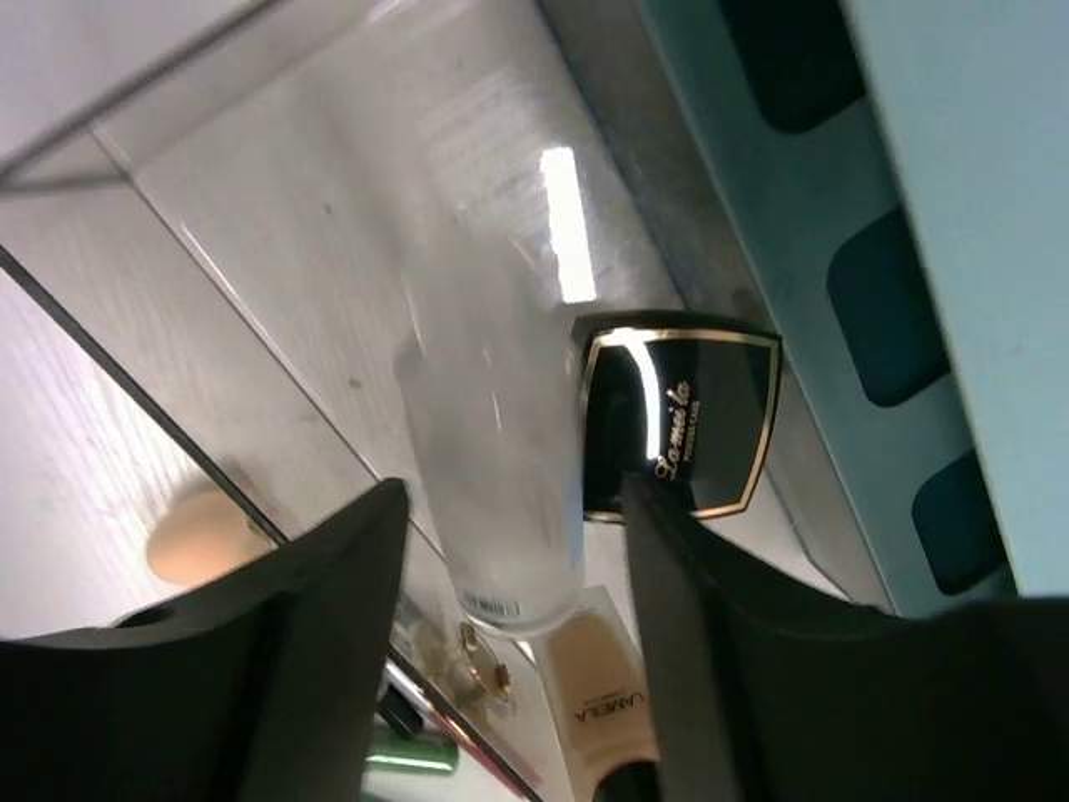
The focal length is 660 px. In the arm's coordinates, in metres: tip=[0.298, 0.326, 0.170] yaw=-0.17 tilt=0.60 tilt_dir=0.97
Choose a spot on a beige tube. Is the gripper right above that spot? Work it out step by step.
Beige tube: at (592, 702)
Spot straight below the gripper: (432, 344)
Offset right in the picture ≈ 0.026 m
Offset up in the picture ≈ -0.080 m
Picture right, in the arm's axes = (cos(yaw), sin(yaw)) = (cos(-0.17), sin(-0.17)) = (0.986, -0.169)
Picture up, in the arm's axes = (-sin(yaw), cos(yaw)) = (0.169, 0.986)
Move = offset right · picture right + offset up · picture up = 0.026 · (0.986, -0.169) + (-0.080) · (0.169, 0.986) = (0.012, -0.083) m
Goal = tip + move = (0.298, 0.326) + (0.012, -0.083) = (0.310, 0.243) m
Distance to move = √(0.012² + (-0.083)²) = 0.084 m
Lined up (within 0.02 m)? 0.084 ≥ 0.02, so no
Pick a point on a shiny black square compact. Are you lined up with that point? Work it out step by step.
Shiny black square compact: at (677, 418)
Spot straight below the gripper: (432, 344)
Offset right in the picture ≈ 0.060 m
Offset up in the picture ≈ -0.002 m
Picture right, in the arm's axes = (cos(yaw), sin(yaw)) = (cos(-0.17), sin(-0.17)) = (0.986, -0.169)
Picture up, in the arm's axes = (-sin(yaw), cos(yaw)) = (0.169, 0.986)
Move = offset right · picture right + offset up · picture up = 0.060 · (0.986, -0.169) + (-0.002) · (0.169, 0.986) = (0.059, -0.012) m
Goal = tip + move = (0.298, 0.326) + (0.059, -0.012) = (0.357, 0.314) m
Distance to move = √(0.059² + (-0.012)²) = 0.060 m
Lined up (within 0.02 m)? 0.060 ≥ 0.02, so no
